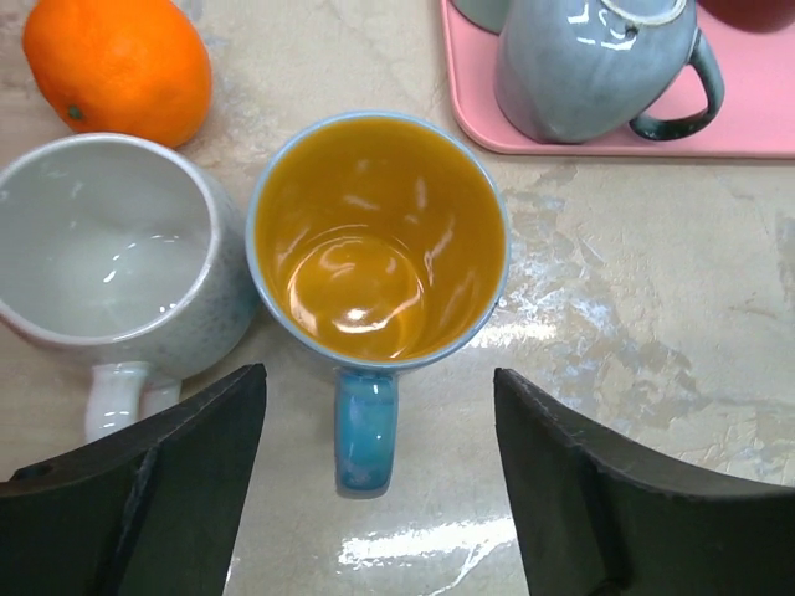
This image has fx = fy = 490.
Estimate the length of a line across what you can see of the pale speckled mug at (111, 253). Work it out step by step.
True span: about 9.8 cm
Endpoints: (36, 149), (197, 372)
Span in the image = sqrt((197 - 36)^2 + (372 - 149)^2) = 275 px
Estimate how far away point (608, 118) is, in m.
0.254
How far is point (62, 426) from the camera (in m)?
0.224
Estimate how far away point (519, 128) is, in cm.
29.4
